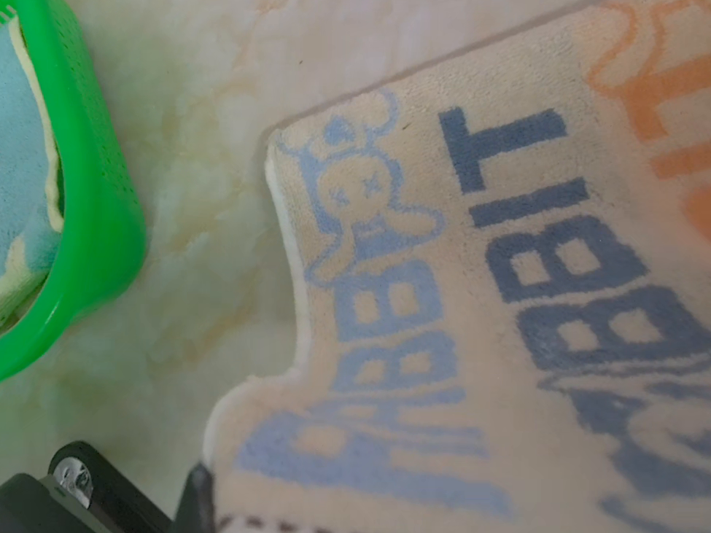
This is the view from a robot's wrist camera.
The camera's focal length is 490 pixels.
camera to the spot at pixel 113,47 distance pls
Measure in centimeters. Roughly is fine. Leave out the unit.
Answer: 27
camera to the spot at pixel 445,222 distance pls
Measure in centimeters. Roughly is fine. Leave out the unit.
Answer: 22
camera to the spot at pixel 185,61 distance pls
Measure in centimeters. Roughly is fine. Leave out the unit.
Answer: 26
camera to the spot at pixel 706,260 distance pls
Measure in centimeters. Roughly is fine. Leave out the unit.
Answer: 21
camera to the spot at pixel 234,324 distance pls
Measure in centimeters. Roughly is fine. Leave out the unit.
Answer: 25
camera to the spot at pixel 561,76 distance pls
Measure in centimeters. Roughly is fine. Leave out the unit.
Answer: 22
